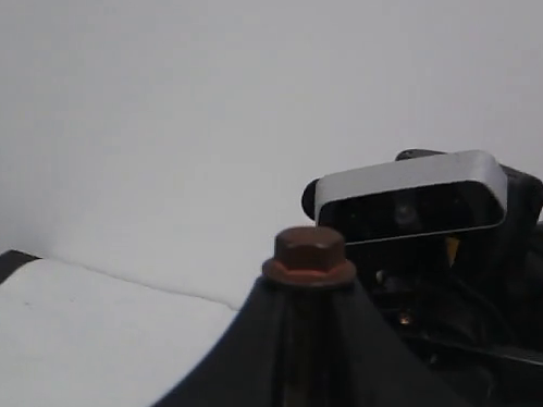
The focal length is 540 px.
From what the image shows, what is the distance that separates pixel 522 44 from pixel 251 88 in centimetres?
33.0

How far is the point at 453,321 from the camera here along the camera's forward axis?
210 millimetres

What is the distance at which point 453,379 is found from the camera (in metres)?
0.18

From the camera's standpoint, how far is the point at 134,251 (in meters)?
0.81

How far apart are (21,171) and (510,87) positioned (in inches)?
26.71

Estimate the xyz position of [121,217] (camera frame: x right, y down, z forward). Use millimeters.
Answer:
(-218, 19, 801)

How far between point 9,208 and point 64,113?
178 millimetres

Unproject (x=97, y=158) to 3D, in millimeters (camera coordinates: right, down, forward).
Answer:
(-247, -65, 777)

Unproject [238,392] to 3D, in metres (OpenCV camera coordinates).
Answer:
(-0.004, 0.025, 0.075)

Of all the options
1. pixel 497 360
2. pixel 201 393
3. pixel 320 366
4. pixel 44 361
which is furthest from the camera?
pixel 44 361

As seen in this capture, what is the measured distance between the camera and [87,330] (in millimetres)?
698

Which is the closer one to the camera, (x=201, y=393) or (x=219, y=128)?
(x=201, y=393)

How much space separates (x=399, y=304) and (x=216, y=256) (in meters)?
0.59

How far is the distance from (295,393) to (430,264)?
0.449 feet

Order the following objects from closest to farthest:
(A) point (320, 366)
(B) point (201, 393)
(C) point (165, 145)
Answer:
(B) point (201, 393)
(A) point (320, 366)
(C) point (165, 145)

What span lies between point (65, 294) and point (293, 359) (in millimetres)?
727

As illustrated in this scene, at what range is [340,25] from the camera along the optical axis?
2.094 ft

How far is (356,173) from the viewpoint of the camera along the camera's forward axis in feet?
0.71

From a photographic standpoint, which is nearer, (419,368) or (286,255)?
(419,368)

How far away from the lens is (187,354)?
69.1cm

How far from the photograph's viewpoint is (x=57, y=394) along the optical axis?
0.58 metres

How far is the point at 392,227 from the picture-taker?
215 millimetres

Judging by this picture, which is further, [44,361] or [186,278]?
[186,278]
